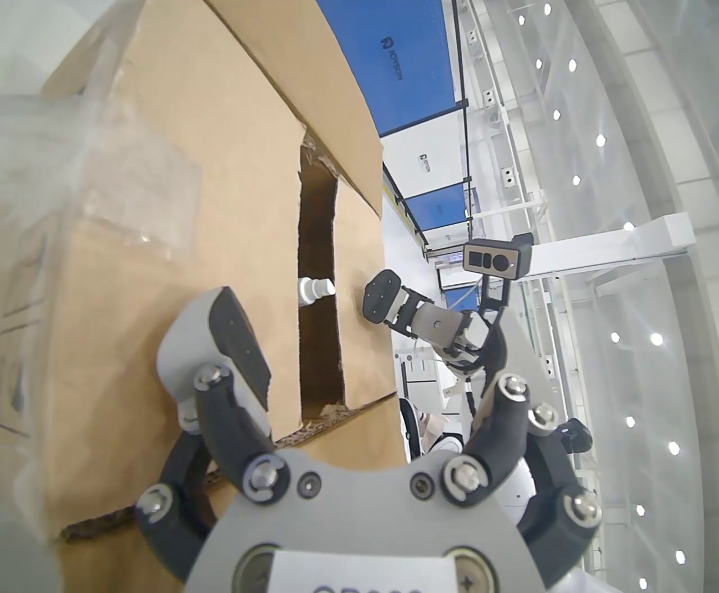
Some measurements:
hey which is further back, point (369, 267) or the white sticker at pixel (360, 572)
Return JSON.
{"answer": "point (369, 267)"}
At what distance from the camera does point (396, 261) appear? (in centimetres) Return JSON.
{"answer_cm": 400.4}
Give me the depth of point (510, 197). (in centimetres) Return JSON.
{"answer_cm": 514.3}
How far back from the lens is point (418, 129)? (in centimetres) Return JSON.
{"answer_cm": 299.9}
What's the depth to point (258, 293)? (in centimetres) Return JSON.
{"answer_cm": 14.5}
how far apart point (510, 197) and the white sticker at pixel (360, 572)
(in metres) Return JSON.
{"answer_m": 6.138}
